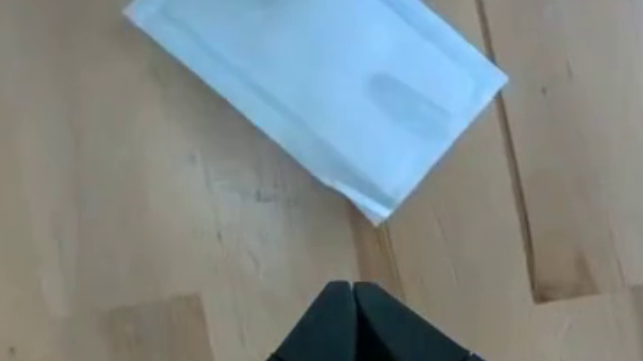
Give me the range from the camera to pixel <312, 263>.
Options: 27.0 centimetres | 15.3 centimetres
15.3 centimetres

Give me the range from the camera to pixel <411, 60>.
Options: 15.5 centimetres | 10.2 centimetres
15.5 centimetres

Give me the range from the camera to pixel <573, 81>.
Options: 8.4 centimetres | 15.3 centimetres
15.3 centimetres

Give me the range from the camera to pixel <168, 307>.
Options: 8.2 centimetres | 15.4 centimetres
15.4 centimetres

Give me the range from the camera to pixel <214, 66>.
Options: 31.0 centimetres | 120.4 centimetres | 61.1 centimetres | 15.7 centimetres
15.7 centimetres

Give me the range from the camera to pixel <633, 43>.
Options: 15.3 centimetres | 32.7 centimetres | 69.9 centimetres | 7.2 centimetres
15.3 centimetres

